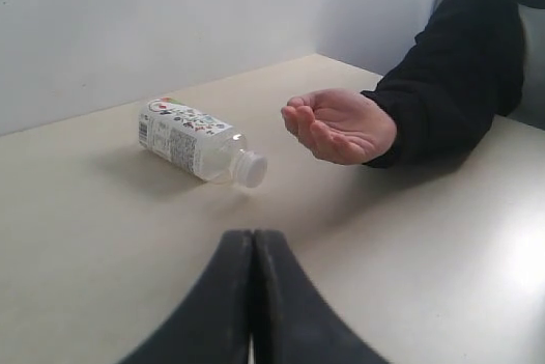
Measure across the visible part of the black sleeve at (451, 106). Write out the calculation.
Physical span: about 15.5 cm
Edge pixels: (401, 62), (484, 134)
Span in the image = sqrt((484 - 401)^2 + (134 - 62)^2) = 110 px
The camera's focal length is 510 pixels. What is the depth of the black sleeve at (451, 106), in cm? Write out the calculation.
Distance from the camera = focal length * physical span / span in the image = 510 * 15.5 / 110 = 71.9 cm
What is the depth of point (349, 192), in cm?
59.8
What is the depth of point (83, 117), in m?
0.719
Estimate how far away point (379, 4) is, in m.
1.203
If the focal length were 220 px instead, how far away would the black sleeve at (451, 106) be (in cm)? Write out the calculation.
Distance from the camera = focal length * physical span / span in the image = 220 * 15.5 / 110 = 31.0 cm
